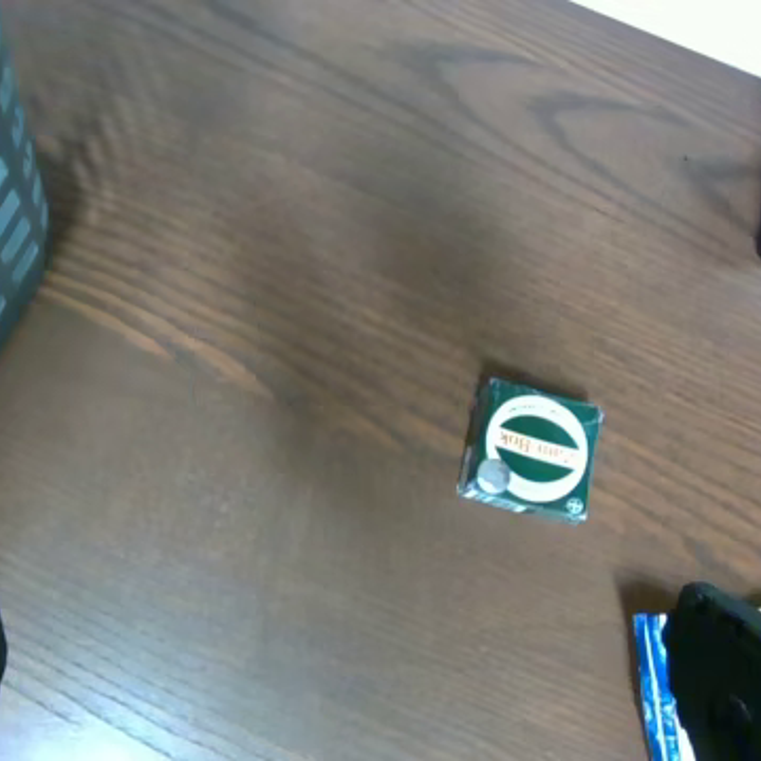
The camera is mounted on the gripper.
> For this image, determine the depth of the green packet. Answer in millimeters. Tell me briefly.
Roughly 359 millimetres from the viewpoint.
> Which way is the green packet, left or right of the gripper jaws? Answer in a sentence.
It's right for the green packet.
